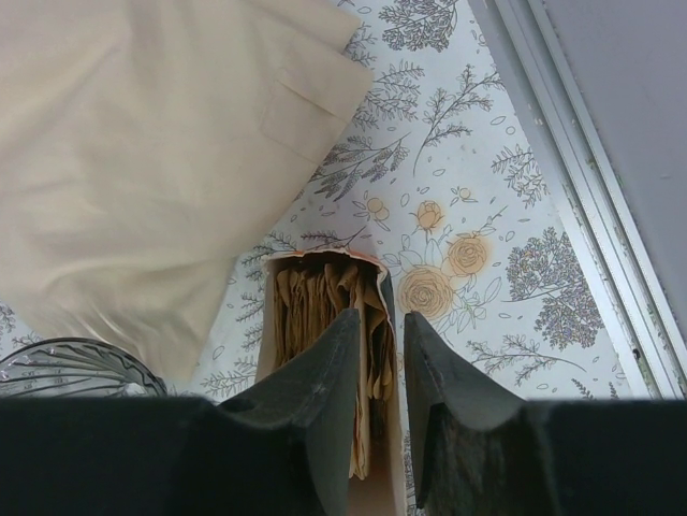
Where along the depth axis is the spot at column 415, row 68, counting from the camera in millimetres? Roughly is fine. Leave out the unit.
322
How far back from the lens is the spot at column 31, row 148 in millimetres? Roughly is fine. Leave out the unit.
280
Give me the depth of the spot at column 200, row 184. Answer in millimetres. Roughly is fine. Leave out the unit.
289
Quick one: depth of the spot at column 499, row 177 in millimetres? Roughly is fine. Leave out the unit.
321
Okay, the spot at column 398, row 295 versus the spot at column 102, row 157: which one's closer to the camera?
spot at column 102, row 157
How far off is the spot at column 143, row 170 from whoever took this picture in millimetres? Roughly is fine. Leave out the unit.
284
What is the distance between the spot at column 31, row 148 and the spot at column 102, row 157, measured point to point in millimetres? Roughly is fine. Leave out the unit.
40
